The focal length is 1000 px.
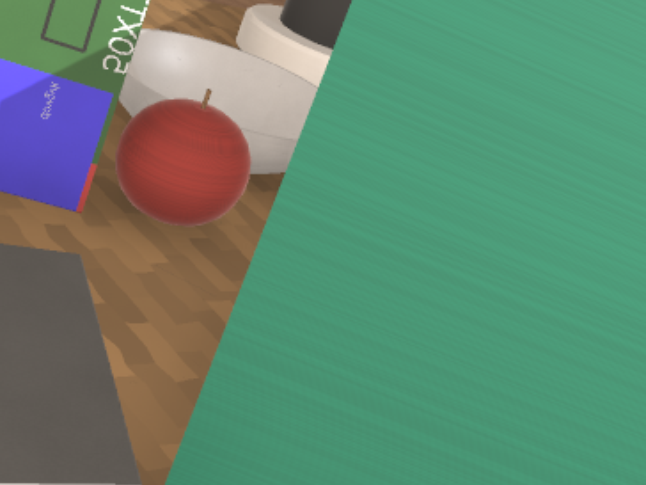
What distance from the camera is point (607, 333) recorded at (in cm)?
24.9

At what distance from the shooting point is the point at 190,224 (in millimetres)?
523

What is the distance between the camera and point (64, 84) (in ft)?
1.572

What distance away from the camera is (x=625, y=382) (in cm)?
25.3

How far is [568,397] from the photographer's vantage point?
0.844 ft

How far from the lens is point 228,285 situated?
498 millimetres

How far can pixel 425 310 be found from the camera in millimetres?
255

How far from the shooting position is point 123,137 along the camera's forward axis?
0.514 m

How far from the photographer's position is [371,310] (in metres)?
0.258
